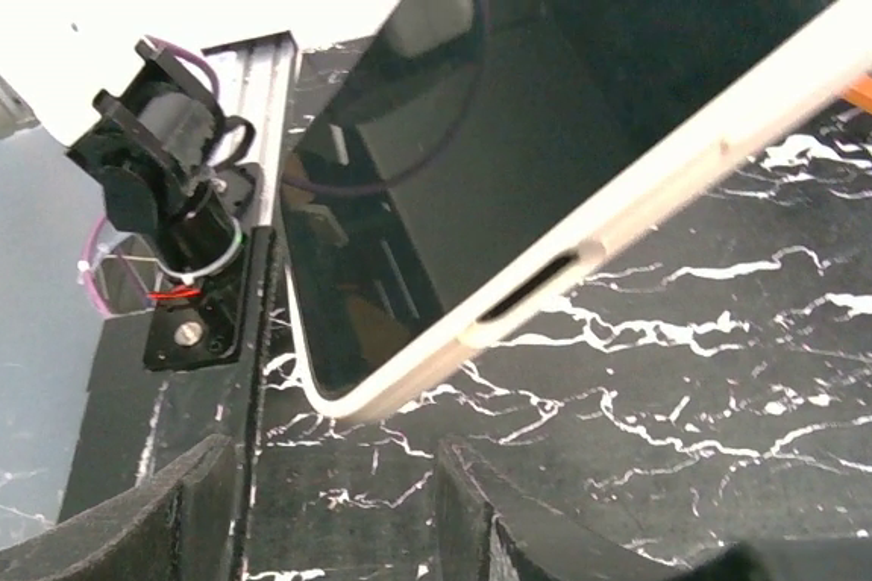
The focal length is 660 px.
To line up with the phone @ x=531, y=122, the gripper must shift right.
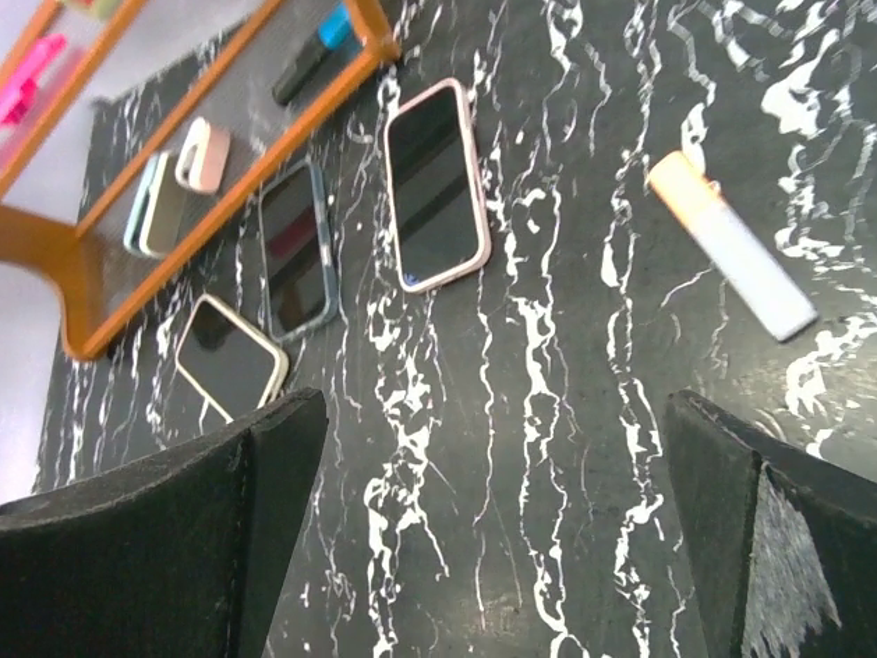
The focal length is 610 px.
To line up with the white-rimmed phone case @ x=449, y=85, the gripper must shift left.
